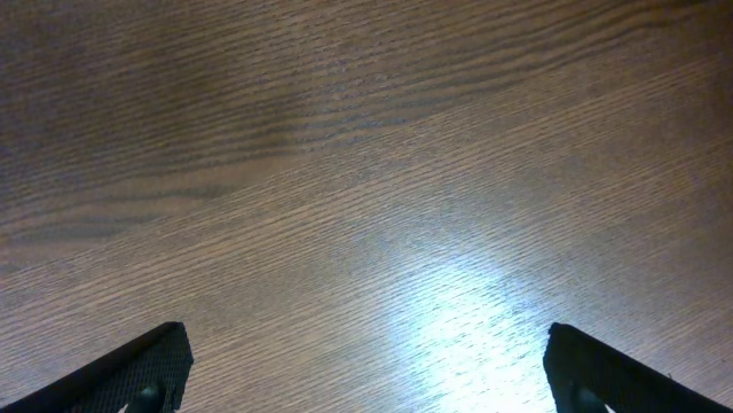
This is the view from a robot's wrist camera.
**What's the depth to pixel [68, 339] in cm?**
17.3 centimeters.

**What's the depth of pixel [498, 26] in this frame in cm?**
19.7 centimeters.

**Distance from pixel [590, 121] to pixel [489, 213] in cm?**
8.1 centimeters.

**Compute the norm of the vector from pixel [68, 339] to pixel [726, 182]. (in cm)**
38.6 centimeters.

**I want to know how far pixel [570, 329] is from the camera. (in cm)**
8.6 centimeters.

